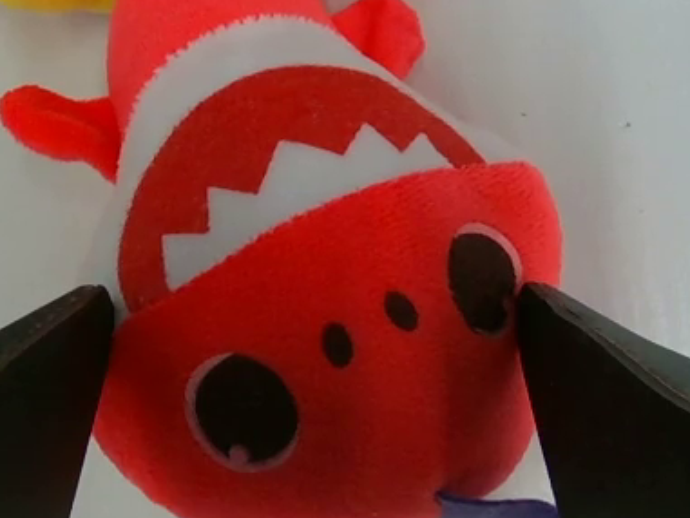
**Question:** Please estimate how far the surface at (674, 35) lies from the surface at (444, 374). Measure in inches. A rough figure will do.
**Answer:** 6 inches

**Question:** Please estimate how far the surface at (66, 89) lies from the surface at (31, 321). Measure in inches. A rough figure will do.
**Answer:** 7 inches

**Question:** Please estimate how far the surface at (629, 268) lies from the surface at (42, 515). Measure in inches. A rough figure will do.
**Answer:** 7 inches

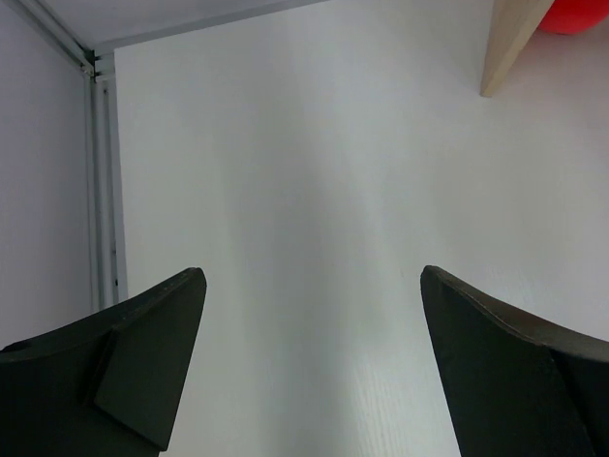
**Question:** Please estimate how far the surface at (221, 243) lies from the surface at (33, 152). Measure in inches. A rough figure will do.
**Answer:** 10 inches

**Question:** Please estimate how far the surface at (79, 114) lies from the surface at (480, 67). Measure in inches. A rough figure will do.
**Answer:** 24 inches

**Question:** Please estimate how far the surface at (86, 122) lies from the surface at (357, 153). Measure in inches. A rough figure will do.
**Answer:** 17 inches

